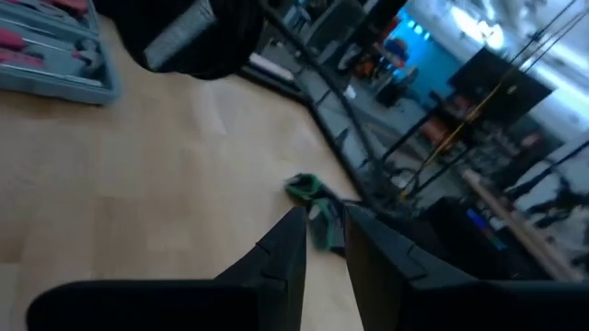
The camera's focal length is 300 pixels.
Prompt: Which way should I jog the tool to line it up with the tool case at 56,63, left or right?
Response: Pretty sure it's left.

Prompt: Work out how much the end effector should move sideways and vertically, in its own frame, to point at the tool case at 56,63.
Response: Move the gripper 283 millimetres to the left and 48 millimetres up.

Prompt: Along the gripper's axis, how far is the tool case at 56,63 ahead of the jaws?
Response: Approximately 257 millimetres.

